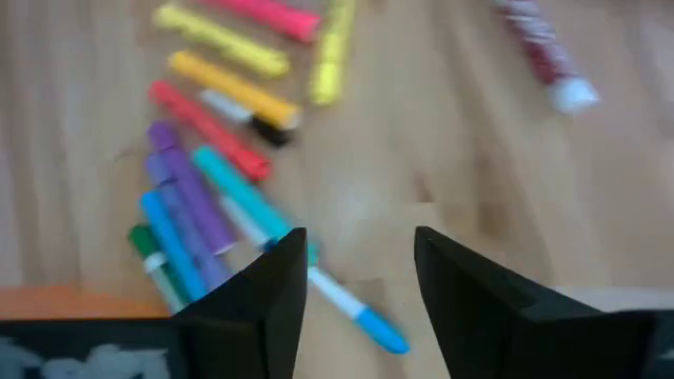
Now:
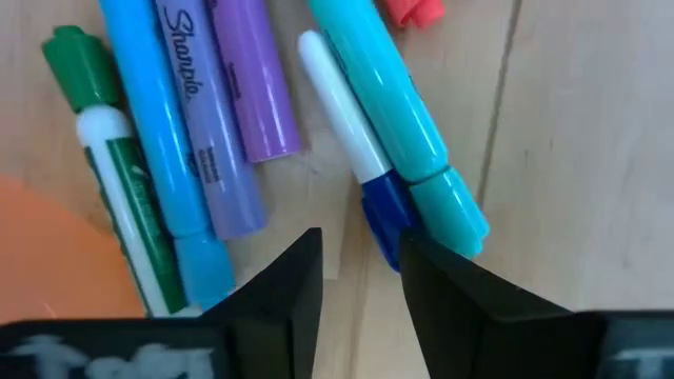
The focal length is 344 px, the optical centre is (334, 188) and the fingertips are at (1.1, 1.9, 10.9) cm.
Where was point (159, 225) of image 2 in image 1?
[187, 297]
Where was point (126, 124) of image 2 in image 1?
[165, 256]
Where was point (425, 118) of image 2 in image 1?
[277, 214]
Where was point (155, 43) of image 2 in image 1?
[167, 220]
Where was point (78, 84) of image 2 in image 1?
[143, 247]
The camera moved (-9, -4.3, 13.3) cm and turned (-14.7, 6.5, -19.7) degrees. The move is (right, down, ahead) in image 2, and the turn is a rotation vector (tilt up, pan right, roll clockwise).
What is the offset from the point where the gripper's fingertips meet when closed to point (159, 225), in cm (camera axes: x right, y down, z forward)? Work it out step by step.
Match in image 1: (187, 297)
Lens distortion: small
Corrected for the turn = (187, 297) rotated by (14.7, -6.5, 19.7) degrees = (129, 147)
Shift in y = 147 - 225 = -78 px
Pixels from centre = 147 - 188 = -41 px
Depth = (focal length × move down - pixels from centre × move ahead) / shift = (344 × (-4.3) - (-41) × 13.3) / (-78) = (-1479.2 - (-545.3)) / (-78) = -933.9 / (-78) = 12.0 cm
Right of the camera = (x - centre x) × depth / focal length = (159 - 334) × 12.0 / 344 = -6.1 cm
Down from the camera = (y - centre y) × depth / focal length = (225 - 188) × 12.0 / 344 = 1.3 cm
From the fingertips = (right, down, depth) - fingertips = (-6.1, 1.3, 12.0) - (1.1, 1.9, 10.9) = (-7.2, -0.6, 1.1) cm
Between the fingers? no
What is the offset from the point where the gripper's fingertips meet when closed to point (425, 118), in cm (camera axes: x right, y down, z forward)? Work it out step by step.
Match in image 1: (277, 214)
Lens distortion: small
Corrected for the turn = (277, 214) rotated by (14.7, -6.5, 19.7) degrees = (245, 97)
Shift in x = 245 - 425 = -180 px
Pixels from centre = 245 - 334 = -89 px
Depth = (focal length × move right - pixels from centre × move ahead) / shift = (344 × (-9) - (-89) × 13.3) / (-180) = (-3096 - (-1183.7)) / (-180) = -1912.3 / (-180) = 10.6 cm
Right of the camera = (x - centre x) × depth / focal length = (425 - 334) × 10.6 / 344 = 2.8 cm
Down from the camera = (y - centre y) × depth / focal length = (118 - 188) × 10.6 / 344 = -2.2 cm
From the fingertips = (right, down, depth) - fingertips = (2.8, -2.2, 10.6) - (1.1, 1.9, 10.9) = (1.7, -4.1, -0.3) cm
Between the fingers? no
